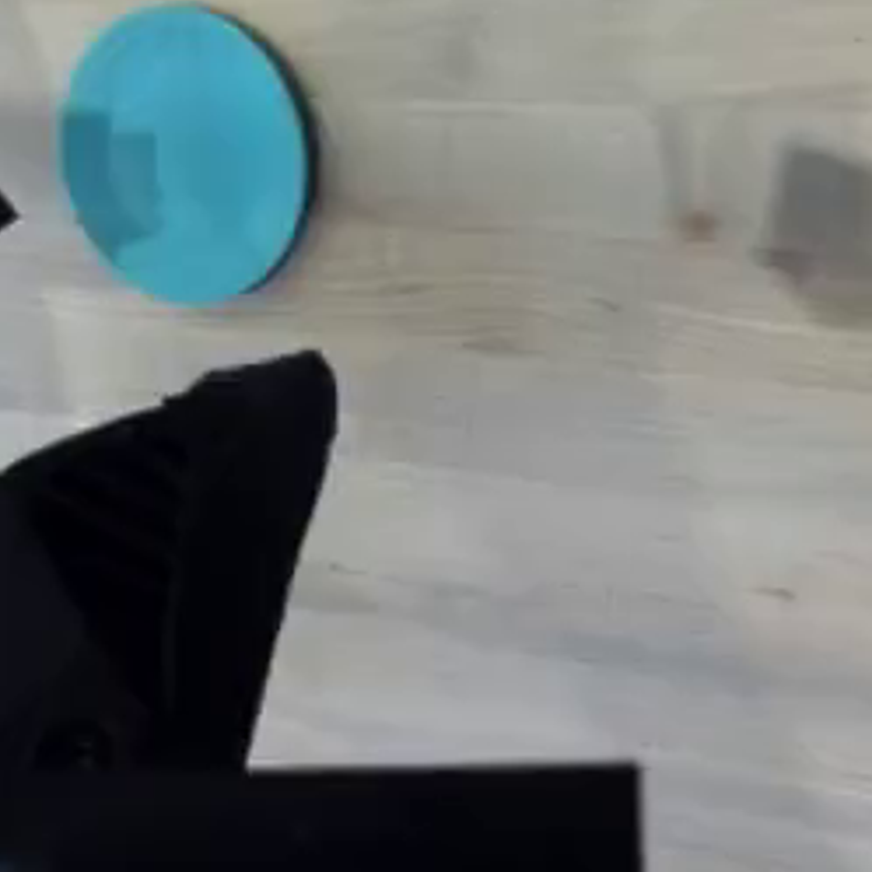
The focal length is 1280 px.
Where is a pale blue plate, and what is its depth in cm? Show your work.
Location: (187, 148)
Edge pixels: (140, 16), (233, 295)
Span in the image = sqrt((233 - 140)**2 + (295 - 16)**2) = 294 px
Physical span ~ 11.3 cm
Distance from the camera = focal length * physical span / span in the image = 1280 * 11.3 / 294 = 49.2 cm
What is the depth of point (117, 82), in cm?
50.0
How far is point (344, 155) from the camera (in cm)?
47.6
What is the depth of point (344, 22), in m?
0.467
